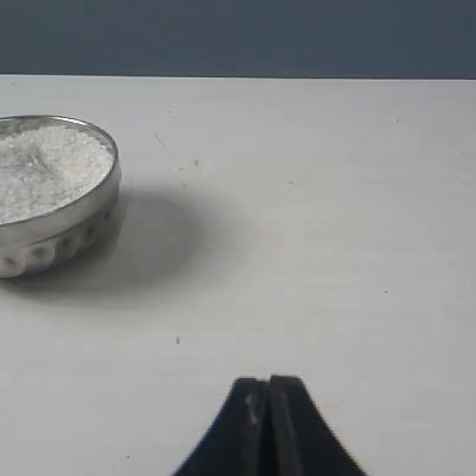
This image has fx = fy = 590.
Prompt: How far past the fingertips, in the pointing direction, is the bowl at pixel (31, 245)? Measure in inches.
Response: 9.0 in

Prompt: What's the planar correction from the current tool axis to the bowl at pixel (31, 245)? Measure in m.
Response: 0.139 m left / 0.041 m down

